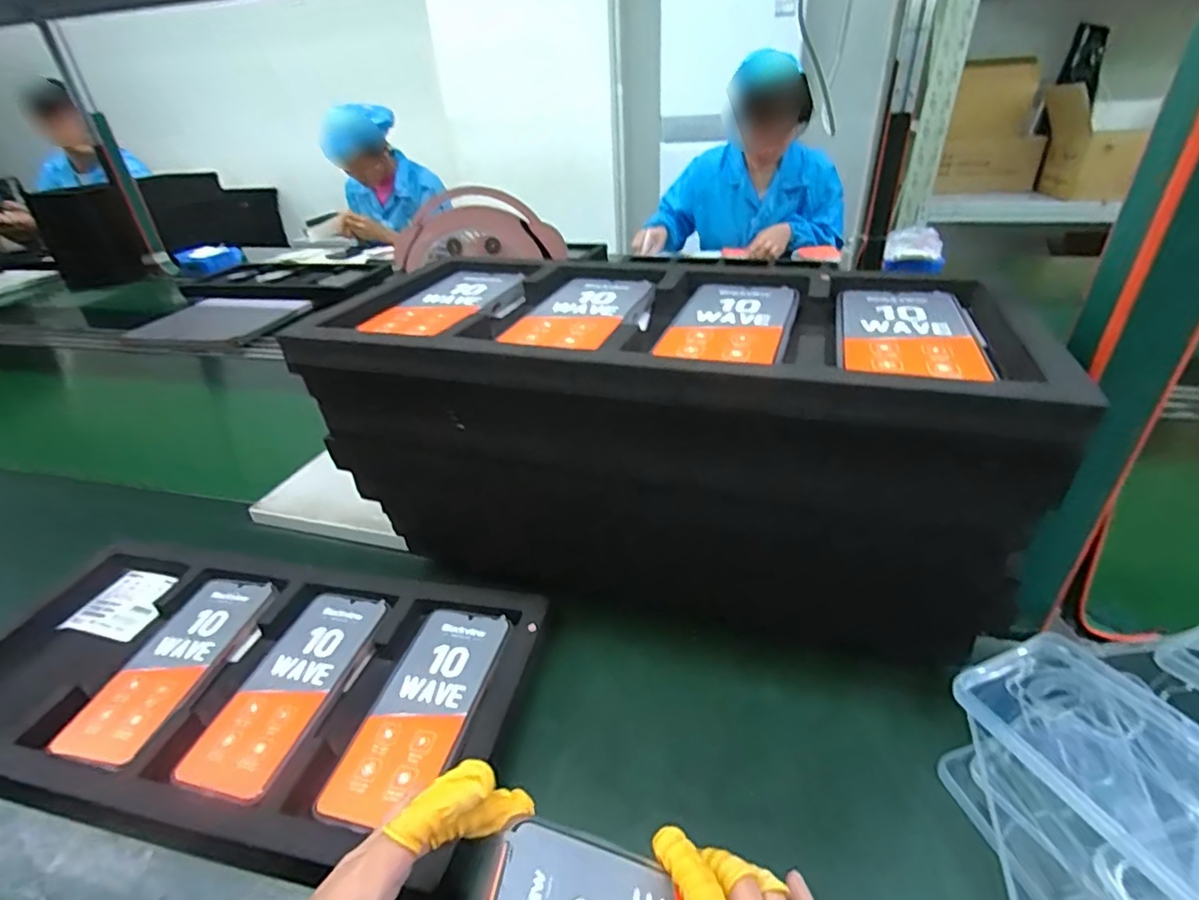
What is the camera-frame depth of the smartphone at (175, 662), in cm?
48.6
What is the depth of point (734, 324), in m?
0.408
